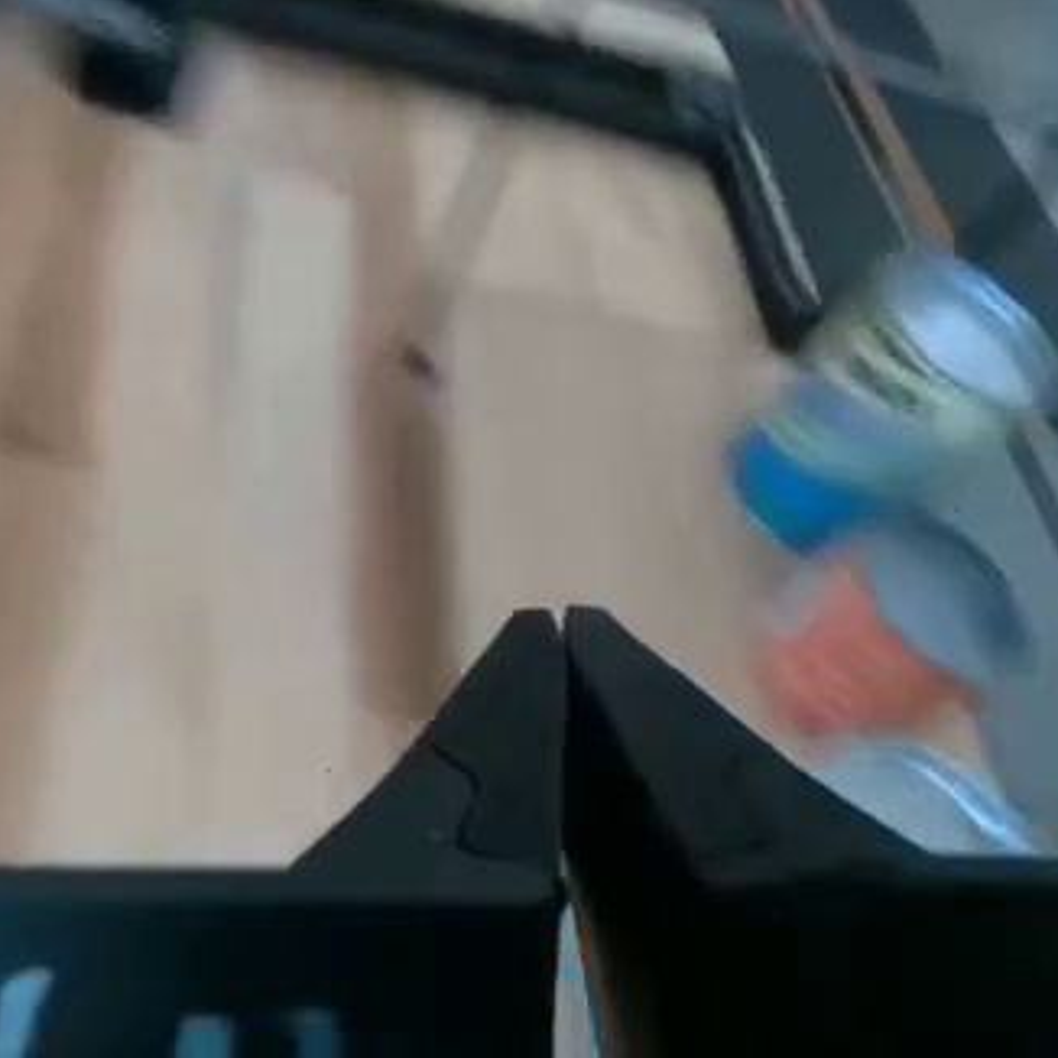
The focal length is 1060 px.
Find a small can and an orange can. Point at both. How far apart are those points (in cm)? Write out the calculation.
Small can: pixel (929, 371), depth ≈ 33.3 cm
Orange can: pixel (900, 624), depth ≈ 31.5 cm
Difference across the image ≈ 8.0 cm
Depth difference = 33.3 − 31.5 = 1.8 cm
Straight-line distance = √(difference across the image² + depth difference²) = √(8.0² + 1.8²) = 8.2 cm
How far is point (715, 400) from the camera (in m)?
0.441
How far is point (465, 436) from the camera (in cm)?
38.2
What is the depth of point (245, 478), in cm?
39.4
